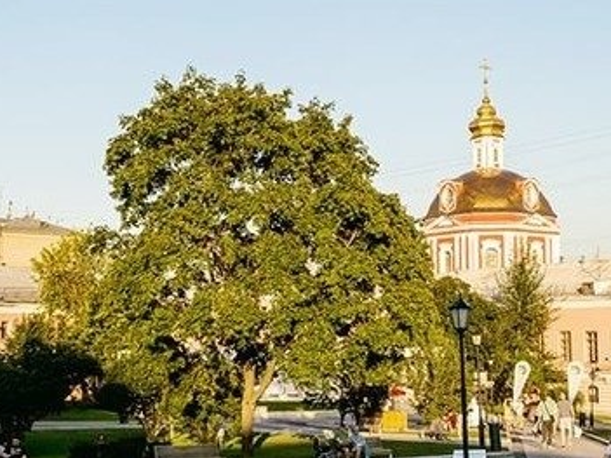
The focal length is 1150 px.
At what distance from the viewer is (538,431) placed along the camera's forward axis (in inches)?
1822

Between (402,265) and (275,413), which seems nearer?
(402,265)

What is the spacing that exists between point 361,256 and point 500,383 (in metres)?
17.7

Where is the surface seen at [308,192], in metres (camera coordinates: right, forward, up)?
(0.11, 35.19, 1.10)

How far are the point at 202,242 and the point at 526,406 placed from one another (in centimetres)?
2633

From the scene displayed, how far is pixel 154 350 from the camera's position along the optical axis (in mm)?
33603

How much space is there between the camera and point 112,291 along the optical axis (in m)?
33.8

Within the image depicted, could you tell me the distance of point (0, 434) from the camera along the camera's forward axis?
36.0 meters

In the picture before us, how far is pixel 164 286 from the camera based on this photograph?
33.7 m

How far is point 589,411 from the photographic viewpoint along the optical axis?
60.6 meters

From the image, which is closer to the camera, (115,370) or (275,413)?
(115,370)

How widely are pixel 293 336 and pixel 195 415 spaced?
12.3ft

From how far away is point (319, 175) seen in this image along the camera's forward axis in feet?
119

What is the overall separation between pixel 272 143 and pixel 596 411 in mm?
38148

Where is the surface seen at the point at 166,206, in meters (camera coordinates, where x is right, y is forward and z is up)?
(-4.14, 34.38, 0.66)

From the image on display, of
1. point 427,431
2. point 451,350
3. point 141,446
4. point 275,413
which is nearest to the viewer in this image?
point 141,446

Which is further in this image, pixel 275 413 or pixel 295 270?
pixel 275 413

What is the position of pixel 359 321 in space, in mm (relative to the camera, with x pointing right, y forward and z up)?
(1659, 35311, -2843)

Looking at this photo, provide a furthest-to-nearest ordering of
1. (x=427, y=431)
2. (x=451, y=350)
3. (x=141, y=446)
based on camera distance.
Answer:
(x=427, y=431) → (x=451, y=350) → (x=141, y=446)

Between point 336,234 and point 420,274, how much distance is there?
121 inches

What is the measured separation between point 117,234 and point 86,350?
4037 mm

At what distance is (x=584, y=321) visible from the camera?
222 ft

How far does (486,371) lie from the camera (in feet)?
163
